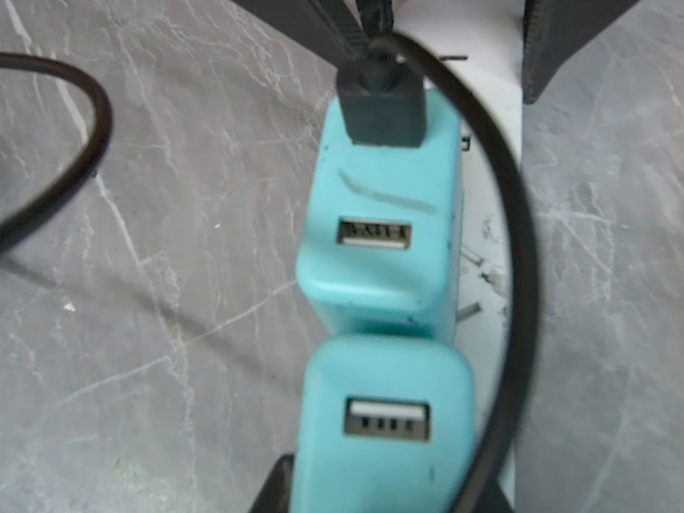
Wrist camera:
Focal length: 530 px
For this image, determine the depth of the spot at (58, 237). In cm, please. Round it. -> 17 centimetres
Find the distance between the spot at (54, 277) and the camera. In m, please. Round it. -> 0.17 metres
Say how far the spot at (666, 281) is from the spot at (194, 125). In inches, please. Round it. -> 6 inches
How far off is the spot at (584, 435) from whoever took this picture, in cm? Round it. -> 15 centimetres
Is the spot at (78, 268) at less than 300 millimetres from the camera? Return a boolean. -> true
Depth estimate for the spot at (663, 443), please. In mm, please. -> 146 millimetres
